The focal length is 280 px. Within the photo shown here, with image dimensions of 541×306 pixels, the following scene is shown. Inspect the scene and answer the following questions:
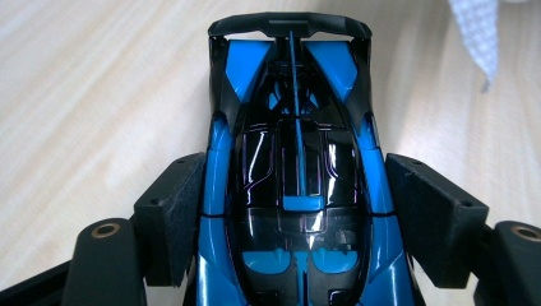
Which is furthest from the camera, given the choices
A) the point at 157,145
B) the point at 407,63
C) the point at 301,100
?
the point at 407,63

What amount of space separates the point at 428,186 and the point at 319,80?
47 millimetres

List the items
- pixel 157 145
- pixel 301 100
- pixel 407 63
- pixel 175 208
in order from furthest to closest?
pixel 407 63 → pixel 157 145 → pixel 301 100 → pixel 175 208

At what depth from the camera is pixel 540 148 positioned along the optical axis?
5.08 inches

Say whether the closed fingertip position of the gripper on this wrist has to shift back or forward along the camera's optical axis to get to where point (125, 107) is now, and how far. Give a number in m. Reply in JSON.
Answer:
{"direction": "forward", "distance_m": 0.025}

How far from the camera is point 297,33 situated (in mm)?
97

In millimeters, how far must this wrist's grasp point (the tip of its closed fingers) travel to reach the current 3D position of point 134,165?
73

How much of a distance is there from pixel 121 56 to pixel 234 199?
12.1 cm

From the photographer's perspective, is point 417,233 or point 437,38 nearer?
point 417,233

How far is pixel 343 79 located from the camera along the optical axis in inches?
3.65

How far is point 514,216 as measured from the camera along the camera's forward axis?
0.116 m

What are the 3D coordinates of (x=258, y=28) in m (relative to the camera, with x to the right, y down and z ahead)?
(-0.004, -0.045, 0.100)

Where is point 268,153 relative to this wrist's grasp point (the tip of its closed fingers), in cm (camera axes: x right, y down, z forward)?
(-1.0, -0.7, -3.0)

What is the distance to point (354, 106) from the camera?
0.090m

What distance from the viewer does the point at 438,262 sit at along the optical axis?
68 mm

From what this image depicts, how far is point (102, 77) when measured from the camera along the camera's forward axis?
0.147 m

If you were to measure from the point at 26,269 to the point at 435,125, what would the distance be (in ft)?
0.616

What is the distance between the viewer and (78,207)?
0.118m

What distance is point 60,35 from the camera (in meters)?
0.159

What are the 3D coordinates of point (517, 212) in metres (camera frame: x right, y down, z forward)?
(0.105, 0.025, 0.117)

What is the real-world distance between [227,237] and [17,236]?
10.0cm

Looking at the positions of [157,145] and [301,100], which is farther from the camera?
[157,145]

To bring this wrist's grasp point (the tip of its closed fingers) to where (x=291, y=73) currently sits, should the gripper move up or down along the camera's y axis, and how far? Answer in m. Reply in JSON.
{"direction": "up", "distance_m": 0.034}

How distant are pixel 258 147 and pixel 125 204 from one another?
0.236 feet

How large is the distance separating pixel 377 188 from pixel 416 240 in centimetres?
1.7

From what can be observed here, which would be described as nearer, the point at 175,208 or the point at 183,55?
the point at 175,208

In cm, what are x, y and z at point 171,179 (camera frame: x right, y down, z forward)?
(-2.6, 0.7, 7.3)
